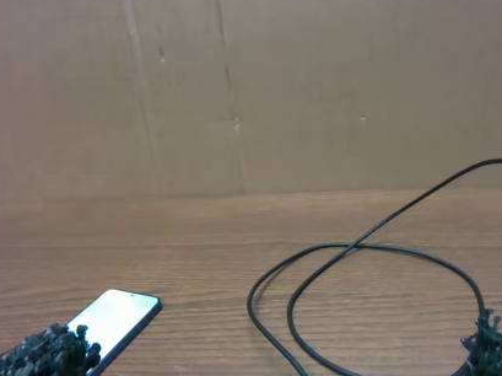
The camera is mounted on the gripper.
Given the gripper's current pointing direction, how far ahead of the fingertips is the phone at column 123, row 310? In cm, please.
25.1 cm
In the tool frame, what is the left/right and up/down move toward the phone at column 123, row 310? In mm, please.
Left 161 mm / down 198 mm
